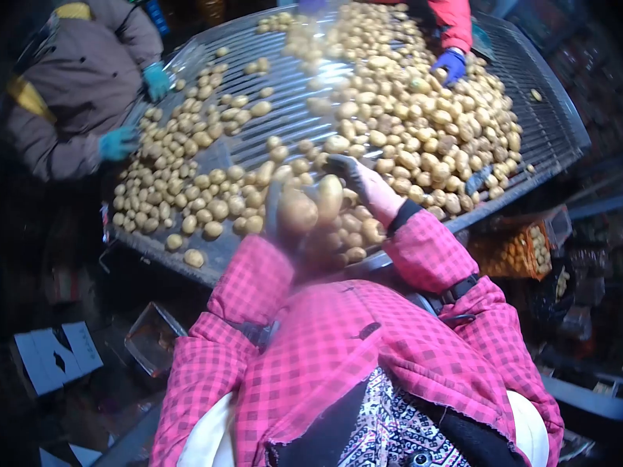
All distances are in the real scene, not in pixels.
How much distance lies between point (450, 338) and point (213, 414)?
235 millimetres

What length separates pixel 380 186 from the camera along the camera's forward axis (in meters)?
0.352

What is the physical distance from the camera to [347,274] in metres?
0.538

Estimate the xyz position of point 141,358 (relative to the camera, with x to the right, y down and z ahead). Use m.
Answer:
(-0.709, 0.520, 0.705)

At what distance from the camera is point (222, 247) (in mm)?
570

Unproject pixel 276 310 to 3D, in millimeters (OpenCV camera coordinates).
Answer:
(-55, 119, 359)

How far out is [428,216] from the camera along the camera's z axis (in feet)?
1.081

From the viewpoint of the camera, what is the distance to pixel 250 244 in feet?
1.155

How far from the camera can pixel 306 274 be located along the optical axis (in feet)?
1.771

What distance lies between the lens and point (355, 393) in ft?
0.426

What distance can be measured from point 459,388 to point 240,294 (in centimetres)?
29.4

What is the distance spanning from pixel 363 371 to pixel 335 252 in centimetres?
40.7

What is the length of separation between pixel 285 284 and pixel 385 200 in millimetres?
201

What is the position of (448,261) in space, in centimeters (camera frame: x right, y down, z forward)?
(19.6, 4.0, 30.3)

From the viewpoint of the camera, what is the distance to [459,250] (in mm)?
308

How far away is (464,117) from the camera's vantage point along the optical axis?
1.666ft

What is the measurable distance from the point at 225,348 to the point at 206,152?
1.772 ft
